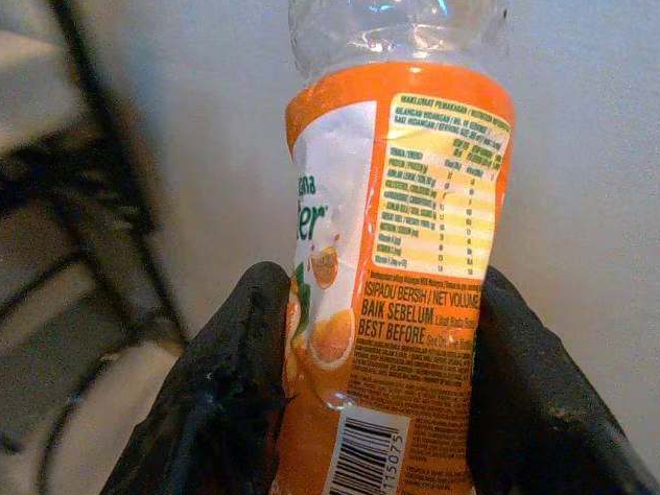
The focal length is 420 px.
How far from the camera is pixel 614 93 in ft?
0.670

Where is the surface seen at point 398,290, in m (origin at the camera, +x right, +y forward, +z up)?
(0.011, 0.068, -0.007)

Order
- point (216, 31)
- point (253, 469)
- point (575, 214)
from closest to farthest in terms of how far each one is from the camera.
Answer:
point (253, 469)
point (575, 214)
point (216, 31)

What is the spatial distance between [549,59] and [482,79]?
6.77 inches

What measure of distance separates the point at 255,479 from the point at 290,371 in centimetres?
1.7

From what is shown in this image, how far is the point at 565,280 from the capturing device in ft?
0.929

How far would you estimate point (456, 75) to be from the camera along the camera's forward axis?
72 millimetres

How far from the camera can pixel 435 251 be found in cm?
6.9

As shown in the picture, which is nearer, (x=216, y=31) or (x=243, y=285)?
(x=243, y=285)

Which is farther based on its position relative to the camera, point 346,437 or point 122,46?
point 122,46

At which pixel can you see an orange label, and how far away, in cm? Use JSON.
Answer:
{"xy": [398, 280], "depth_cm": 6.8}

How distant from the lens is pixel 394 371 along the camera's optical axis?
6.8cm

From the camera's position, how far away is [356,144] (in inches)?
2.85

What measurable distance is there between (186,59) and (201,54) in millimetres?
23

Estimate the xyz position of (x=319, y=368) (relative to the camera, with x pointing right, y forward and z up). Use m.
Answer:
(-0.002, 0.070, -0.020)

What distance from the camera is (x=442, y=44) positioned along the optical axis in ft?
0.250

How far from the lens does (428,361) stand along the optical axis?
68 millimetres

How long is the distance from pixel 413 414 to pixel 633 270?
25.0 cm
